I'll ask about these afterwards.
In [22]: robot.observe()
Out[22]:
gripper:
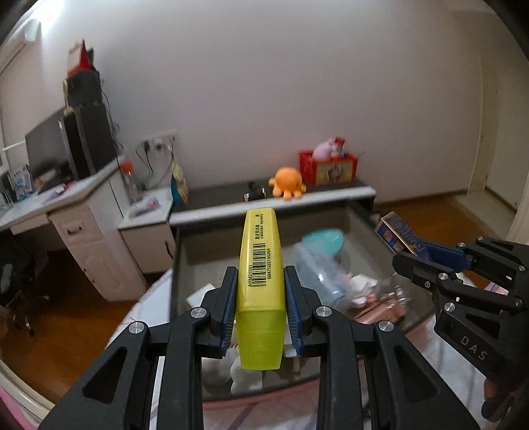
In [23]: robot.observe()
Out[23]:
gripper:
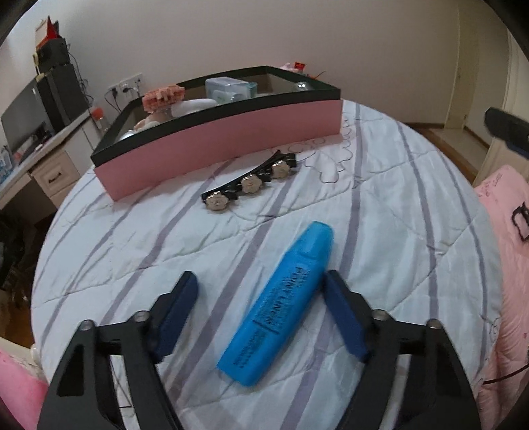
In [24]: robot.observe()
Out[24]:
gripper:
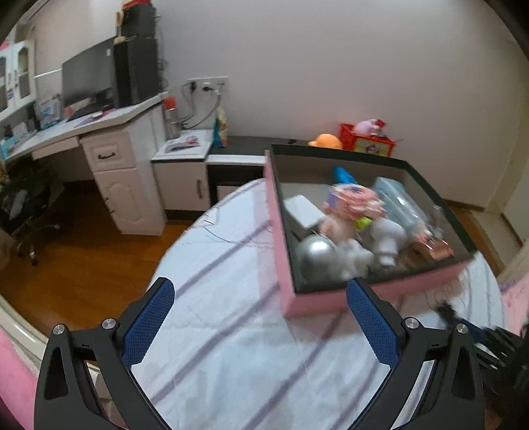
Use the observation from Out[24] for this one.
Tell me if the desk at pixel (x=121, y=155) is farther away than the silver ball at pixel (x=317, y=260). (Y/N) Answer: Y
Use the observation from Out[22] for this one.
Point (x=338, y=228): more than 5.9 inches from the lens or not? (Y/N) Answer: Y
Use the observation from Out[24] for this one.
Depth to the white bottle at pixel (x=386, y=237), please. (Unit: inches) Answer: ~7.6 inches
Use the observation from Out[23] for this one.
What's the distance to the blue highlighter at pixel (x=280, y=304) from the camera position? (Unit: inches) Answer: ~3.8 inches
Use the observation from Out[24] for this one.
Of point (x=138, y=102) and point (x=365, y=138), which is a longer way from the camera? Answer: point (x=365, y=138)
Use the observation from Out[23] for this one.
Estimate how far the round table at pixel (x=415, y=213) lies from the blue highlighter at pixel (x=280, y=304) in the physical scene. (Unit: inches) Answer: ~5.3 inches
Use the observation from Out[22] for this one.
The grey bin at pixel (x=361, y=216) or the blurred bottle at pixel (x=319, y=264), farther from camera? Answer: the grey bin
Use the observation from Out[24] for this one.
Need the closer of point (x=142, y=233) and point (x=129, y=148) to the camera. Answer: point (x=129, y=148)
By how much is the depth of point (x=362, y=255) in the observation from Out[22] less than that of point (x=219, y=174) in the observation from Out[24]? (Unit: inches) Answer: 29.5 inches
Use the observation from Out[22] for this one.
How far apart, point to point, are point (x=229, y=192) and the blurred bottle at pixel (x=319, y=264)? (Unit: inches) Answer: ~40.3 inches
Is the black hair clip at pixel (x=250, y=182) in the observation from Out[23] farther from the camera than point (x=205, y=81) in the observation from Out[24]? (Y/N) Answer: N
